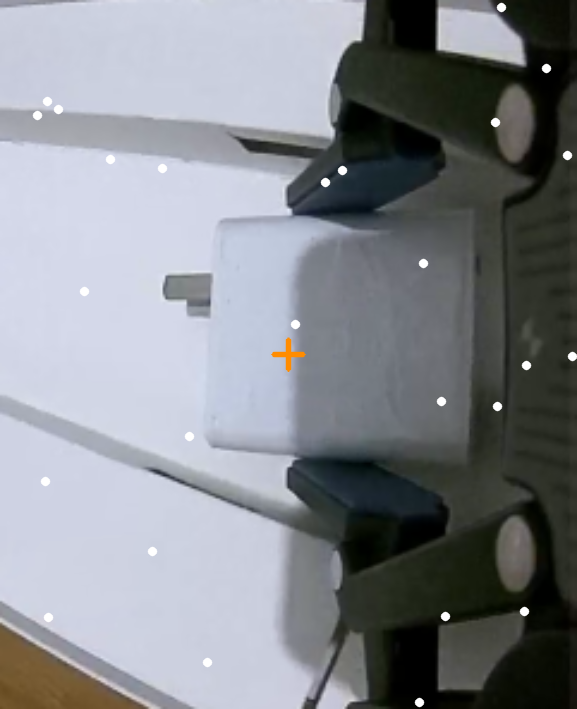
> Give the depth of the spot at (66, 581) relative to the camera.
I'd say 145 millimetres.
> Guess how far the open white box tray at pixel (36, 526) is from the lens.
151 millimetres.
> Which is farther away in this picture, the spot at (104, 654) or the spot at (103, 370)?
The spot at (103, 370) is farther.
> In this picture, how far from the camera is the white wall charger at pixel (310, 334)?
Close to 142 millimetres.
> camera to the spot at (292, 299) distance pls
Maybe 143 millimetres.
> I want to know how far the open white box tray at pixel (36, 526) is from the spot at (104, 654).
Around 33 millimetres.
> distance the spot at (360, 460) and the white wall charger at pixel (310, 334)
About 26 millimetres apart.
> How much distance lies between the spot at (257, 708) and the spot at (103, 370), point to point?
Estimated: 97 millimetres.
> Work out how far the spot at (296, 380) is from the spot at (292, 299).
About 16 millimetres apart.
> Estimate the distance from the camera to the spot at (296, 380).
142 millimetres from the camera.
